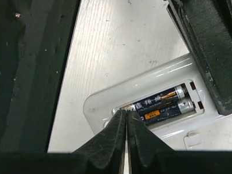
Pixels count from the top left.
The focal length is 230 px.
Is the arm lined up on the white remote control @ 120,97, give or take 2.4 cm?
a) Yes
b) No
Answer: a)
